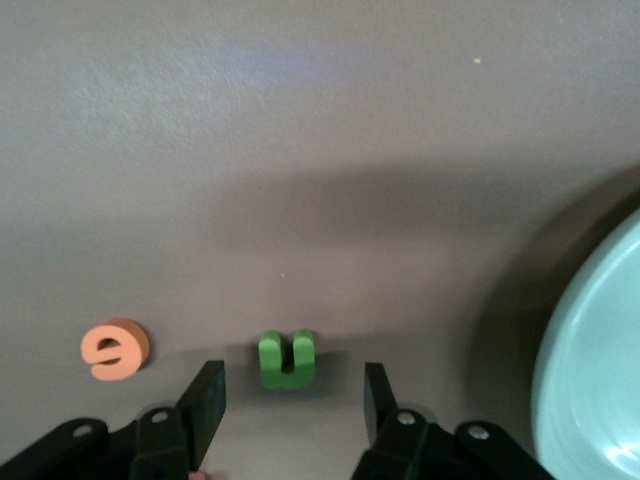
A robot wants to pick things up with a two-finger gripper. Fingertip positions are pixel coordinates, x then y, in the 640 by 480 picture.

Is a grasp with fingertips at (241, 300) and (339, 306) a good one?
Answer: No

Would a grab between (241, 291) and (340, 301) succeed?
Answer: No

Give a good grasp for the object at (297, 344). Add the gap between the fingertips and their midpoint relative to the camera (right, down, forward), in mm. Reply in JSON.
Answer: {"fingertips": [[236, 357], [338, 355]], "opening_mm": 44, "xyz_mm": [-15, 50, 168]}

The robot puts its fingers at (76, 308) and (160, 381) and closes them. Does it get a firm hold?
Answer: Yes

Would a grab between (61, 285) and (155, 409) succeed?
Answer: Yes

